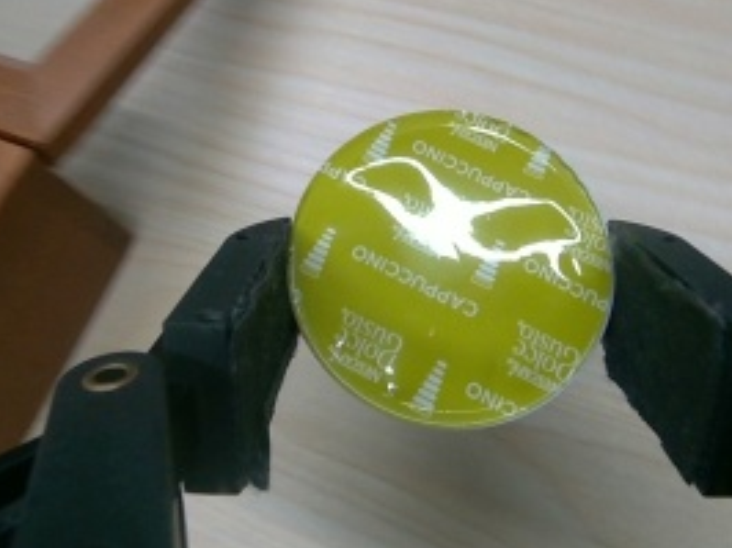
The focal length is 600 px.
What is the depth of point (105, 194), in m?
0.181
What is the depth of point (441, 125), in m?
0.089
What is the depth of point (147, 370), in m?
0.065
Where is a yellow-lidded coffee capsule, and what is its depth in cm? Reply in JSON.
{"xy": [455, 279], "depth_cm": 8.3}
